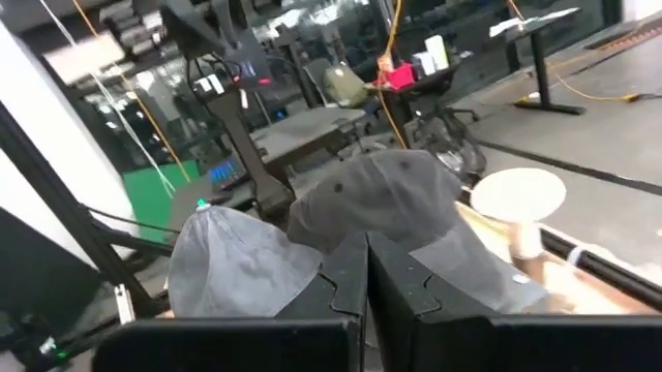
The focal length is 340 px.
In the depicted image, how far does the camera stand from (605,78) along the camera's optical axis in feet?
10.354

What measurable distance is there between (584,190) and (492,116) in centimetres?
168.7

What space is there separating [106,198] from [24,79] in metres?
1.298

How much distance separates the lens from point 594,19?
4381 millimetres

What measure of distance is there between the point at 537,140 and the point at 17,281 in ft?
13.847

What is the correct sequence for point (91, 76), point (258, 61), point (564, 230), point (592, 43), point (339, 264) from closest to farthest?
point (339, 264), point (258, 61), point (564, 230), point (91, 76), point (592, 43)

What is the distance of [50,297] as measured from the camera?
2.732 metres

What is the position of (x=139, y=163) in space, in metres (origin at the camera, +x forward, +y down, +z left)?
(3.798, -0.262, 2.262)

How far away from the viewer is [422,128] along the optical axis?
8.948ft

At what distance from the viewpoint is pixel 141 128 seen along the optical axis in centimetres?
371.5

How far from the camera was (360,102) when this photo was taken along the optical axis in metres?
3.650

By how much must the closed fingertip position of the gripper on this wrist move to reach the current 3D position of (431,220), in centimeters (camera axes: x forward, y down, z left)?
(19.8, 1.3, -7.7)

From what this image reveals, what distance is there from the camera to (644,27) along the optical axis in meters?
3.935

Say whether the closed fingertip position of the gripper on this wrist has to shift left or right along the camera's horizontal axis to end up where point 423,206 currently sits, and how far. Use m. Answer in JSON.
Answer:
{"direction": "right", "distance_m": 0.070}

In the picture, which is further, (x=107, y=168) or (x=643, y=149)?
(x=107, y=168)

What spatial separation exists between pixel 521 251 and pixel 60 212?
0.810 metres

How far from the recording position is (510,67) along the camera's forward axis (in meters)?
4.131

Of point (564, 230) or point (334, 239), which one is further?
point (564, 230)

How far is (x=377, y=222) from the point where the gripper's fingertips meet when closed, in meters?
0.195

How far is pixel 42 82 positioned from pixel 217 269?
416.6 cm

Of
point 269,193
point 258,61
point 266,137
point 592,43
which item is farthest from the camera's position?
point 592,43

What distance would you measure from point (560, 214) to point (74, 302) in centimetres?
384.3

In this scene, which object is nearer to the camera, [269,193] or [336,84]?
[269,193]

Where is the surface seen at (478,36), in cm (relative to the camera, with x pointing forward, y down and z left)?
(261.9, -118.7, -112.2)

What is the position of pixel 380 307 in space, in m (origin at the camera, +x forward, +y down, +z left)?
(0.083, 0.030, -0.011)

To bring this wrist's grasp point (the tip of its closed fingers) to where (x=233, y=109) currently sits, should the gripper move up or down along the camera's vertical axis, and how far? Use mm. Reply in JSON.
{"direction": "up", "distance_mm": 173}

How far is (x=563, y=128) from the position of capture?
267.4 cm
